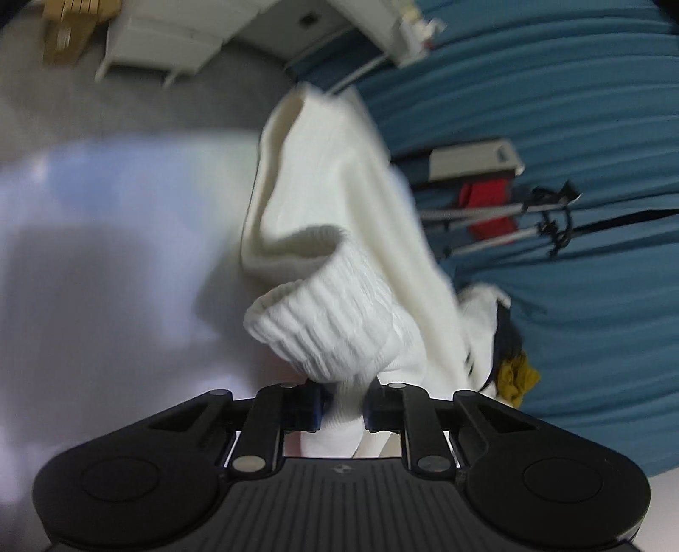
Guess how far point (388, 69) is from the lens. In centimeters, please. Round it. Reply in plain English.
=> About 134 centimetres from the camera.
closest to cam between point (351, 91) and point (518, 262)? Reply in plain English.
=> Point (351, 91).
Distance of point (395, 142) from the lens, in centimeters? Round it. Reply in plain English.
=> I'd say 149 centimetres.
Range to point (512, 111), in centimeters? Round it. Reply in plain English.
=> Roughly 116 centimetres.
